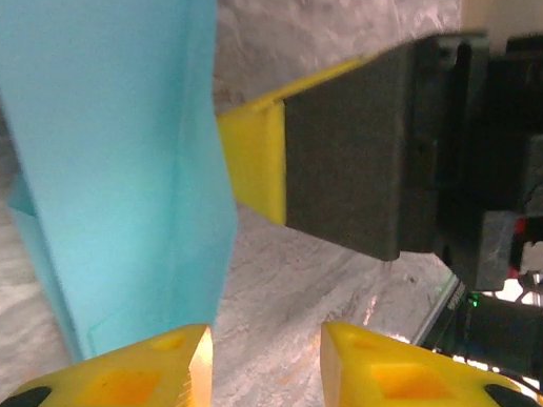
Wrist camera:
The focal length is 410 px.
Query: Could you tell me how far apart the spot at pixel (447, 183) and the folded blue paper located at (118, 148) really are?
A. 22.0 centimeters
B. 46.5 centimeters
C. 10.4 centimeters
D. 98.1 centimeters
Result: C.
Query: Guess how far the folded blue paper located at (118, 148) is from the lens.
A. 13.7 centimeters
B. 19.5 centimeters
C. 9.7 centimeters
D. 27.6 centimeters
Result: A.
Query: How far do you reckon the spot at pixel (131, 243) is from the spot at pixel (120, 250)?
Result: 0.5 centimeters.
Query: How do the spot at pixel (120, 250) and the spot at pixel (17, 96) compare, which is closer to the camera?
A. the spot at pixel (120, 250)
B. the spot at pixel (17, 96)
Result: B.
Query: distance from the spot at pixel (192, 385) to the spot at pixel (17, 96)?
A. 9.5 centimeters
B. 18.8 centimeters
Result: A.
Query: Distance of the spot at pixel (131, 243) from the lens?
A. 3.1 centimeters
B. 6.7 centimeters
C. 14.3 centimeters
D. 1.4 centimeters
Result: C.
